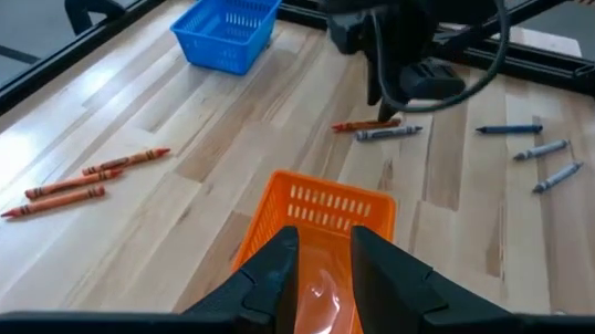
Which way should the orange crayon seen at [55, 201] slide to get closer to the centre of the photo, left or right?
Right

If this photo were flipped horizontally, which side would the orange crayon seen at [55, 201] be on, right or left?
Right

